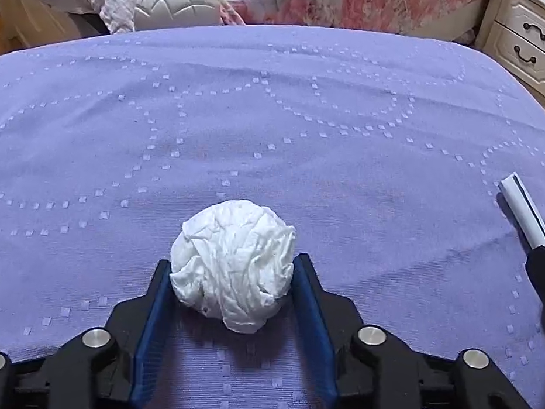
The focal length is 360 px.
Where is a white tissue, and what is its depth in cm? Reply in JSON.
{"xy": [232, 253], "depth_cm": 10.3}
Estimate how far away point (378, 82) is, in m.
0.22
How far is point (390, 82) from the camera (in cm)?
21.9
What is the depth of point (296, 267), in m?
0.11
